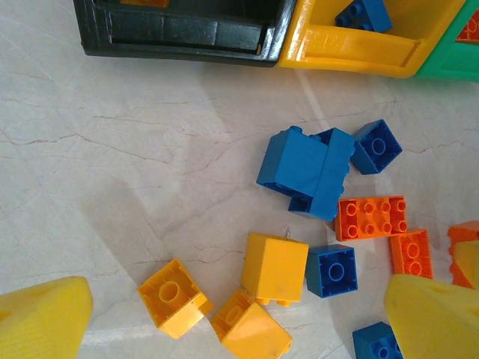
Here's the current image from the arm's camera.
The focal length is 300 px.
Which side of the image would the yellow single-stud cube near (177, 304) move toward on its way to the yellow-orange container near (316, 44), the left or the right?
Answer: Right.
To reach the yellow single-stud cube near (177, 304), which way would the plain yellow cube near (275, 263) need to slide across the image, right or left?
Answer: Left.
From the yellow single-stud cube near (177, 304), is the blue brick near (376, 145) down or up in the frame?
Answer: Up.
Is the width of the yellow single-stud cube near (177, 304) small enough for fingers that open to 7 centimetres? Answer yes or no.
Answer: Yes.
